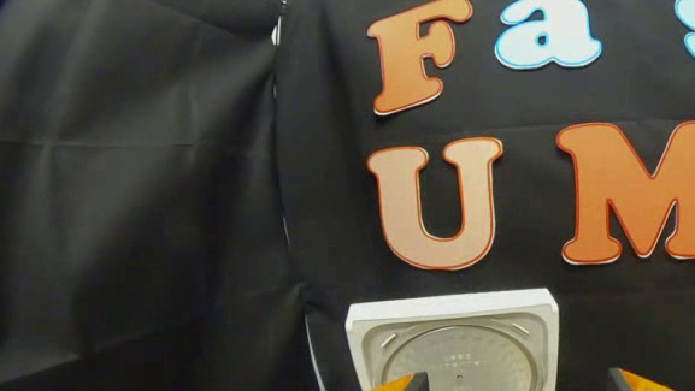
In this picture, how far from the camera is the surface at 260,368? 91.1 cm
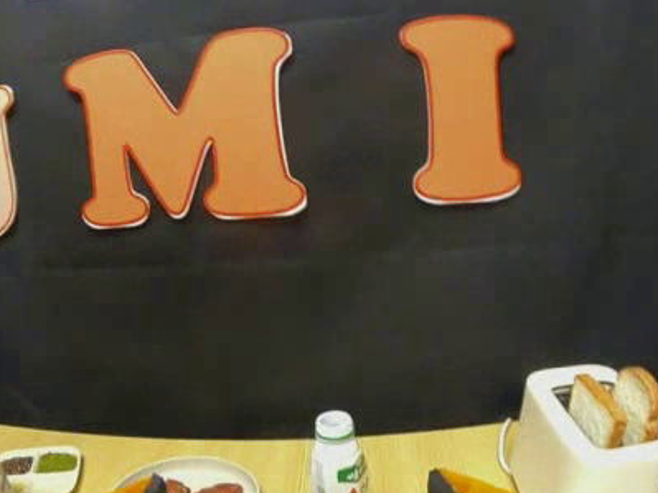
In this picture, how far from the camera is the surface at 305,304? 80.2 cm
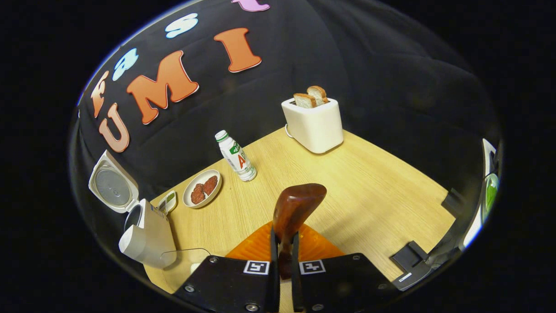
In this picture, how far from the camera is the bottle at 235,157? 41.2 cm
